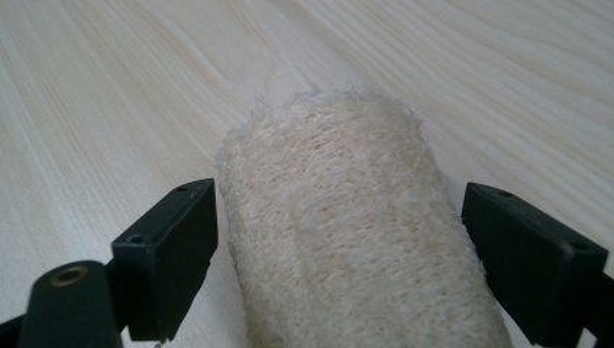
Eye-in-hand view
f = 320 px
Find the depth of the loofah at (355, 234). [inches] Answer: 2.6 in
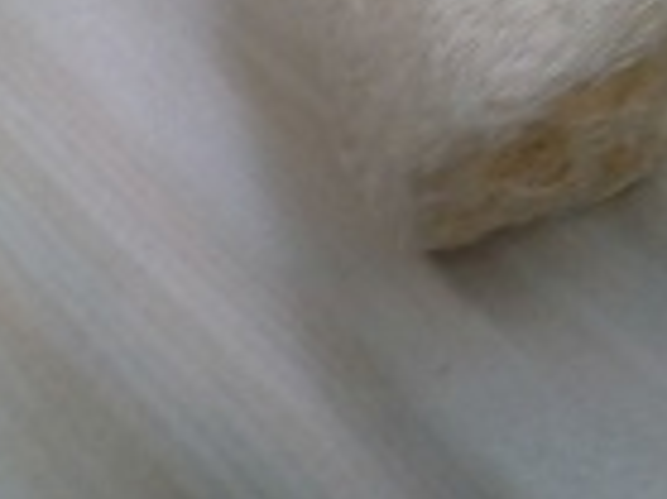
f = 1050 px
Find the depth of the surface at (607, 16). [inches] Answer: 4.0 in
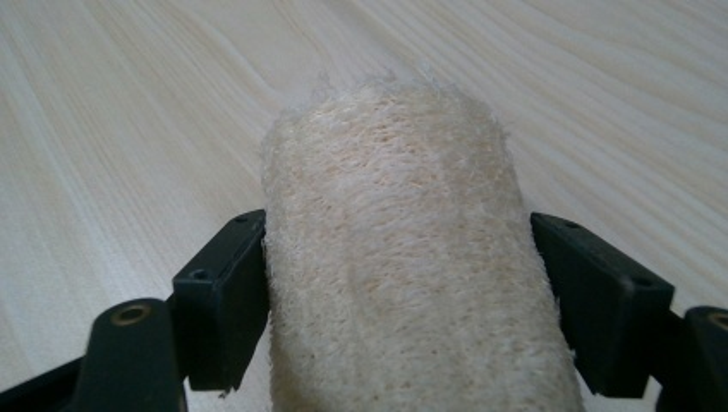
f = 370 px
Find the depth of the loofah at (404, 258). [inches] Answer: 2.6 in
